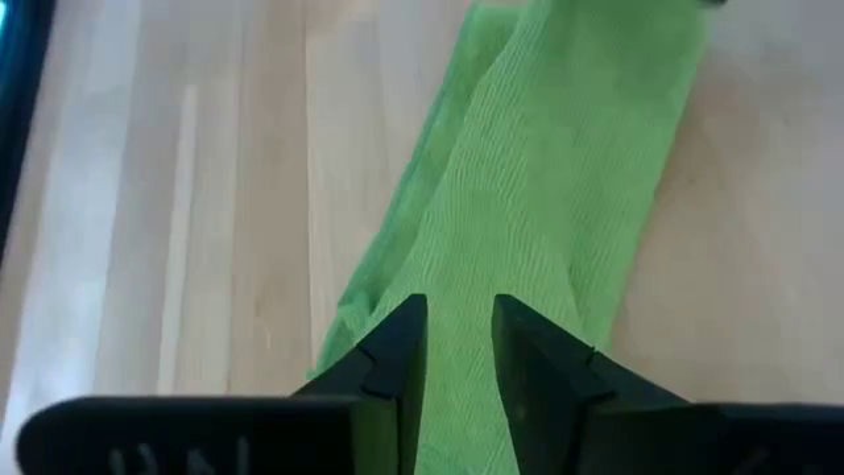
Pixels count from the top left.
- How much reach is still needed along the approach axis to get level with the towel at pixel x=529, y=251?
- Around 2.6 inches.
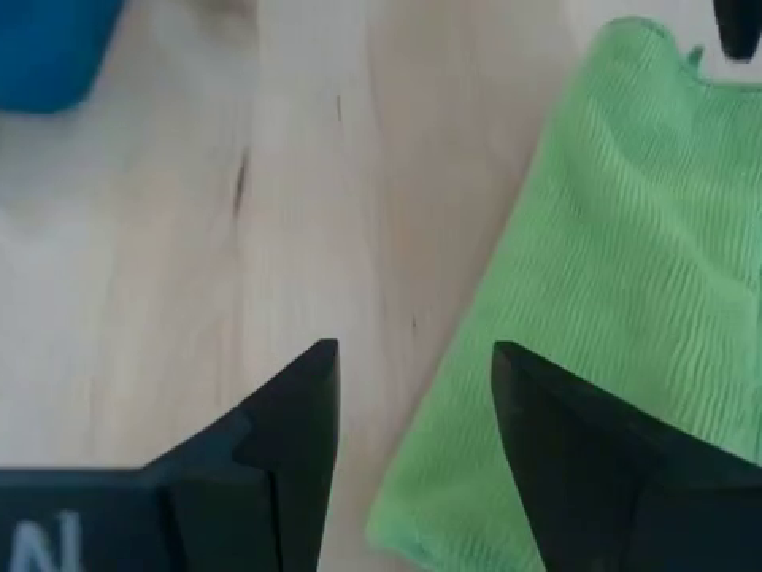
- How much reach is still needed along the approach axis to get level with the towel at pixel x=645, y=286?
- Around 2.1 inches.
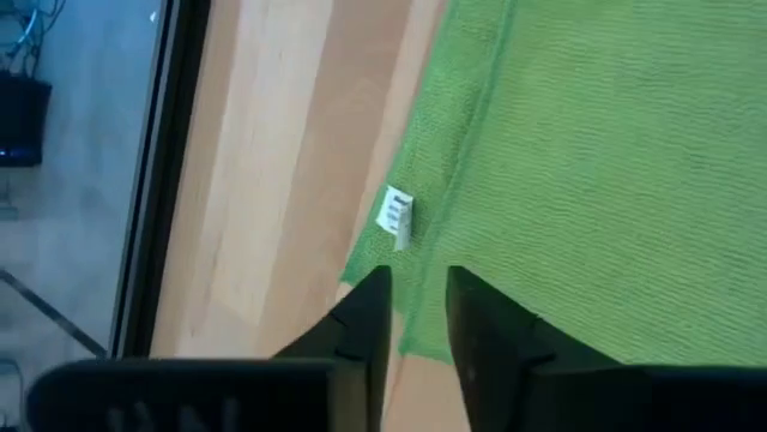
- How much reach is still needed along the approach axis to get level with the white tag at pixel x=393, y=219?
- Around 3.3 inches.
